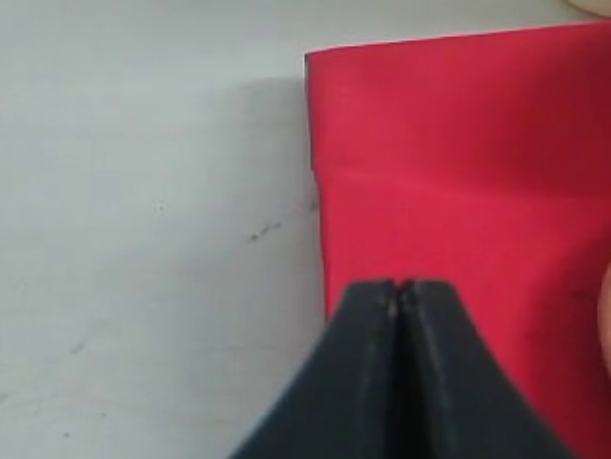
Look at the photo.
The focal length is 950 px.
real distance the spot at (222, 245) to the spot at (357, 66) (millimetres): 121
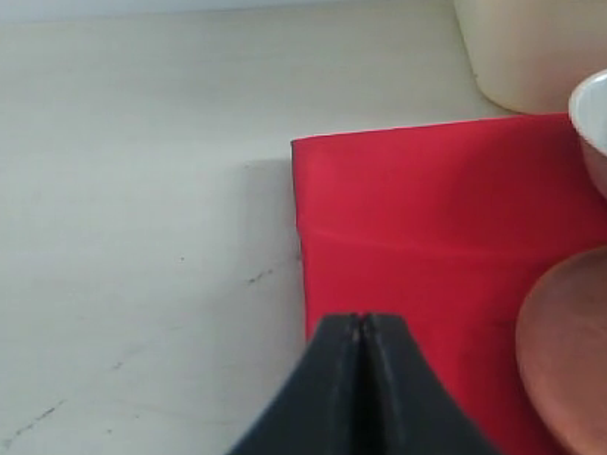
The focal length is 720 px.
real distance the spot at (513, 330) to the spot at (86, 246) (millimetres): 233
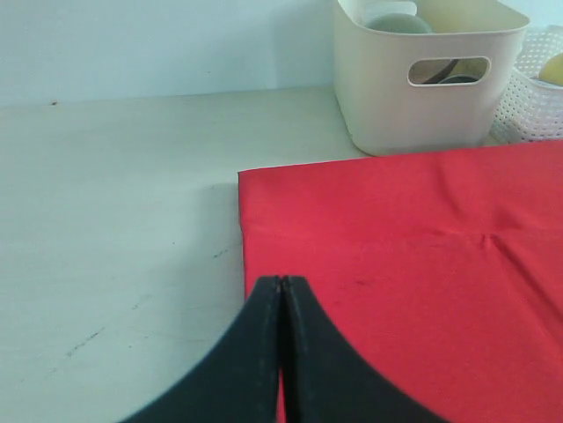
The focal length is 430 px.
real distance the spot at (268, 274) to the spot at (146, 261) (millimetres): 112
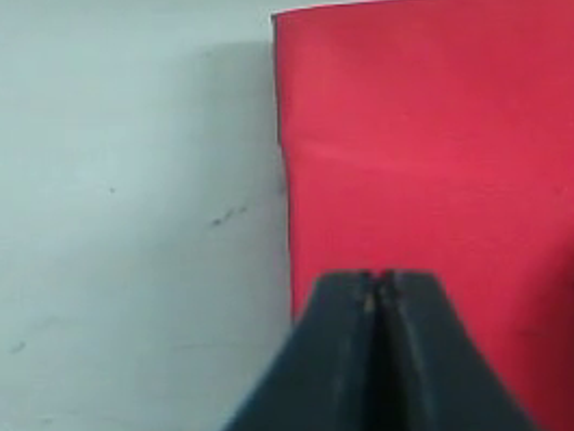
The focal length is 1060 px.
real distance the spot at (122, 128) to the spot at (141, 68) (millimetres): 40
